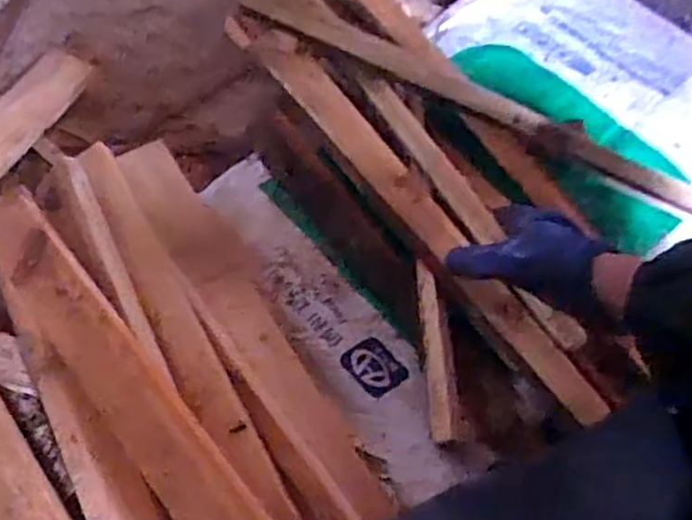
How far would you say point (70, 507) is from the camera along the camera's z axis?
48.8cm

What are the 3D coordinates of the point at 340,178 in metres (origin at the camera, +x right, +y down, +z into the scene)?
(-0.007, -0.078, 0.688)

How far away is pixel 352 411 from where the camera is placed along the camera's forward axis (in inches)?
22.93

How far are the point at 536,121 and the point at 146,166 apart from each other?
37.6 centimetres

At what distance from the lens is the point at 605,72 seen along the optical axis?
82.4 centimetres

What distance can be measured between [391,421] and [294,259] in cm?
17.8

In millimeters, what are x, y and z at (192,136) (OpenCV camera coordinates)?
(-161, -127, 723)

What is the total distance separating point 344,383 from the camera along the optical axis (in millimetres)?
593

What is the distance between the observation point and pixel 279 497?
0.480m

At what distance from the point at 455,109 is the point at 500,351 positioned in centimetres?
25.3

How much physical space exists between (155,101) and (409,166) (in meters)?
0.298

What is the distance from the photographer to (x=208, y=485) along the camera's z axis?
458 millimetres

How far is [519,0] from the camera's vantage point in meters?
0.873

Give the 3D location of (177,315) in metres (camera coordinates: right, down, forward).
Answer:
(-0.140, 0.046, 0.559)

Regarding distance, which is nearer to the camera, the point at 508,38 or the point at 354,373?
the point at 354,373

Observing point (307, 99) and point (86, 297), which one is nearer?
point (86, 297)

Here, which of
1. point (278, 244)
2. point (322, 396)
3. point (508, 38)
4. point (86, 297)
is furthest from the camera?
point (508, 38)

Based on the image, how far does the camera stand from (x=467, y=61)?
80.6cm

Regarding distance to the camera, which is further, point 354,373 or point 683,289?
point 354,373

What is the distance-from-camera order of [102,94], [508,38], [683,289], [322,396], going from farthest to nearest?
[508,38], [102,94], [322,396], [683,289]

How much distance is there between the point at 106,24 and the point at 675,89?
2.059 feet

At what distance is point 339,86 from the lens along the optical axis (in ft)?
2.371

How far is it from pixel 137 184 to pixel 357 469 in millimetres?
317
